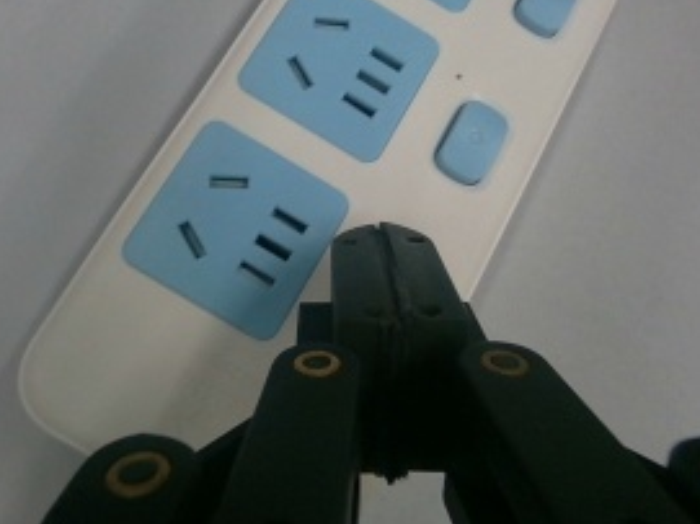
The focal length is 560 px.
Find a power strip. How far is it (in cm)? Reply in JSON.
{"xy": [373, 114], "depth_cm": 12.1}
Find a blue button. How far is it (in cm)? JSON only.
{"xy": [476, 135], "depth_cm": 12.2}
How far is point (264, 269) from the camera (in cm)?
11.2
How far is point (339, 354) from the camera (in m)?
0.071
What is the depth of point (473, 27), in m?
0.128
